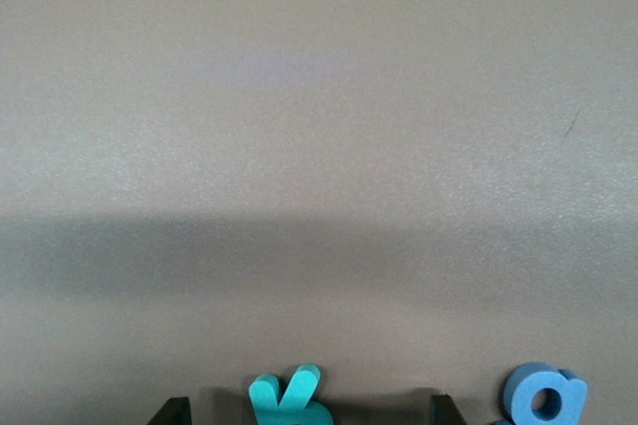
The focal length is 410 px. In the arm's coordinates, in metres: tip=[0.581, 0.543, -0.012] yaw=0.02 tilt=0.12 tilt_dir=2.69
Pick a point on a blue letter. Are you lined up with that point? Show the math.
Blue letter: at (295, 424)
Going straight down, the gripper lands at: (311, 401)
Gap right in the image ≈ -0.002 m
Gap up in the image ≈ -0.001 m
Image right, in the arm's axes = (cos(yaw), sin(yaw)) = (cos(0.02), sin(0.02)) = (1.000, 0.020)
Image up, in the arm's axes = (-sin(yaw), cos(yaw)) = (-0.020, 1.000)
Move = gap right · image right + gap up · image up = -0.002 · (1.000, 0.020) + (-0.001) · (-0.020, 1.000) = (-0.002, -0.001) m
Target = tip + move = (0.581, 0.543) + (-0.002, -0.001) = (0.579, 0.542) m
Length of the move = √((-0.002)² + (-0.001)²) = 0.002 m
Lined up (within 0.02 m)? 0.002 < 0.02, so yes
